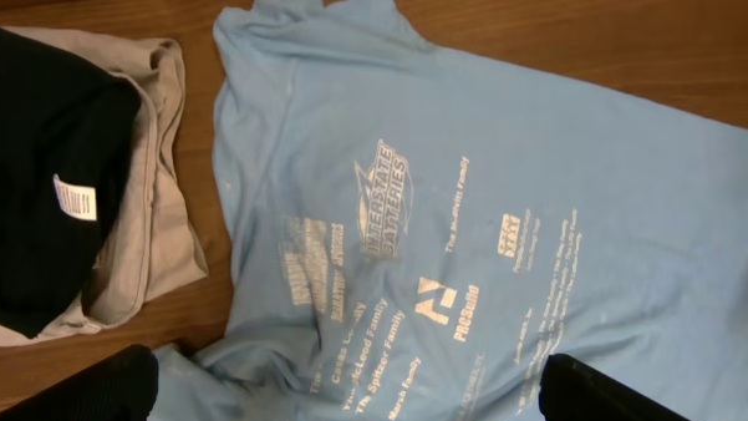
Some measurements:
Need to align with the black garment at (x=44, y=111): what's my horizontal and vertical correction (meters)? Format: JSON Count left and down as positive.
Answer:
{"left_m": 0.230, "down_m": -0.017}
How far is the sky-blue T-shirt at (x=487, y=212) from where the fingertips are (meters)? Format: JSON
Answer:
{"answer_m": 0.347}
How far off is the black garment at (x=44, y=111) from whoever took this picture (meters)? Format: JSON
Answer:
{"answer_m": 0.299}
